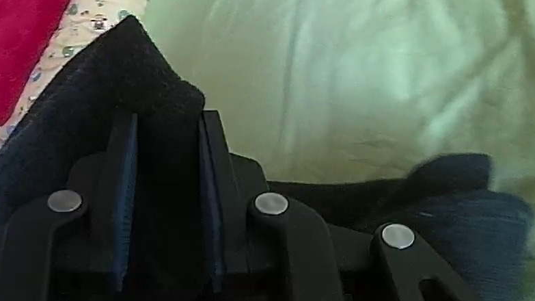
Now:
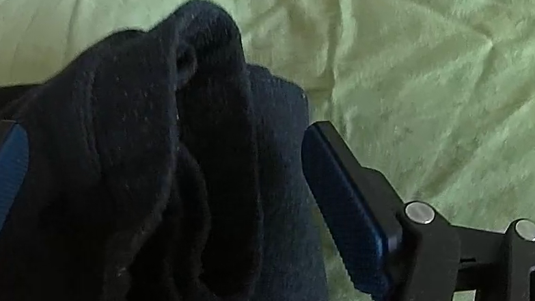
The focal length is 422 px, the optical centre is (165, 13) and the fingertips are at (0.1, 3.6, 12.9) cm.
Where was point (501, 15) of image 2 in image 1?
out of view
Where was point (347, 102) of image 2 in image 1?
out of view
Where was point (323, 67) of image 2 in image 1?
out of view
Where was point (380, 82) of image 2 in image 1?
out of view
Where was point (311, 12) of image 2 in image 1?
out of view
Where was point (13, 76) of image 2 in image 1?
[234, 130]
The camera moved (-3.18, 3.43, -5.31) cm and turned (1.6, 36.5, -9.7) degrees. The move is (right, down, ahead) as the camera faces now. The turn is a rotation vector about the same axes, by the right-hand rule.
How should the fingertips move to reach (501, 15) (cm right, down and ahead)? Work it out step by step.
Match in image 1: out of view, so can't triangulate
Depth by eye: about 14.4 cm
Right of the camera: about 15.1 cm
Down from the camera: about 0.1 cm
From the fingertips = (right, down, depth) - fingertips = (15.1, 0.1, 14.4) - (0.1, 3.6, 12.9) = (15.0, -3.5, 1.5) cm
Between the fingers? no
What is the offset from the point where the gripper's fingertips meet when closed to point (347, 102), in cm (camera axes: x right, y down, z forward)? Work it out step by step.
Match in image 1: out of view, so can't triangulate
Depth by eye: about 16.9 cm
Right of the camera: about 8.0 cm
Down from the camera: about 3.9 cm
From the fingertips = (right, down, depth) - fingertips = (8.0, 3.9, 16.9) - (0.1, 3.6, 12.9) = (7.9, 0.3, 4.0) cm
Between the fingers? no
